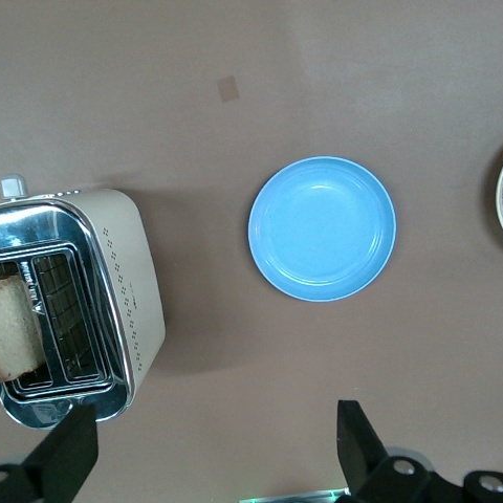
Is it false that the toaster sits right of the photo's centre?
yes
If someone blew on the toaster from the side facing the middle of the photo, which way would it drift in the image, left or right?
left
